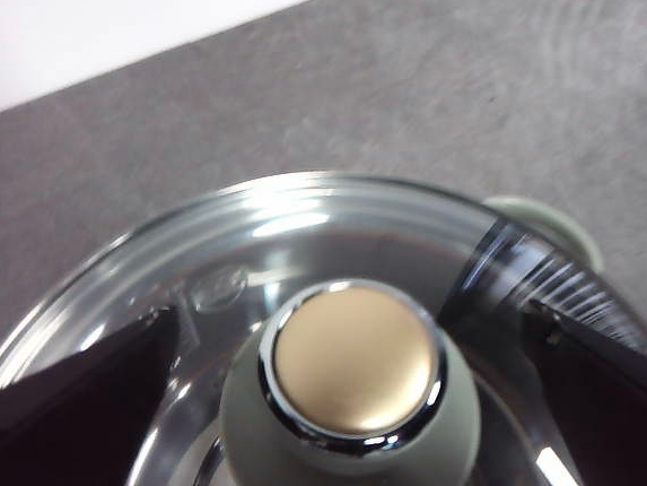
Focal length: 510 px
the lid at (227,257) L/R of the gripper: Left.
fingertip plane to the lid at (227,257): 9.0 cm.
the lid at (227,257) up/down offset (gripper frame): 2.1 cm down.
